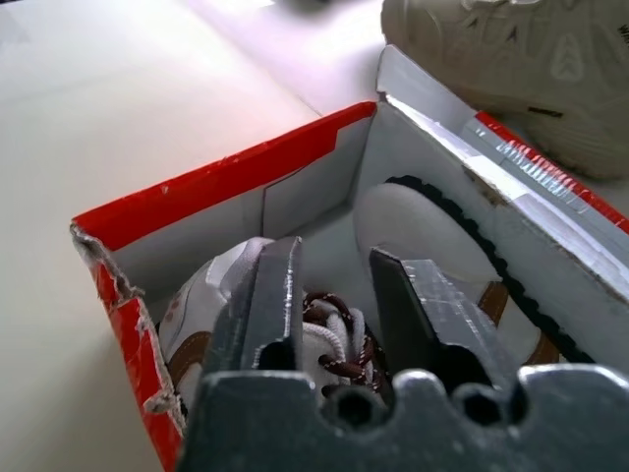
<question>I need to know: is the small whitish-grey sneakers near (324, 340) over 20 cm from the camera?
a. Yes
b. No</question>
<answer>b.</answer>
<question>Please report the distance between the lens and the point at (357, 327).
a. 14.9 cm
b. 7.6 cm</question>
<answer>a.</answer>
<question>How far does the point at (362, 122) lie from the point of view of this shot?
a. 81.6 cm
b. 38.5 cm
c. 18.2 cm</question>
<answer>c.</answer>
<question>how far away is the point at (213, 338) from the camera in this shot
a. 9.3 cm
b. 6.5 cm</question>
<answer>b.</answer>
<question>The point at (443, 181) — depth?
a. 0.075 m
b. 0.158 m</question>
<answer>b.</answer>
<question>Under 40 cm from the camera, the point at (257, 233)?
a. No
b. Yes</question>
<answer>b.</answer>
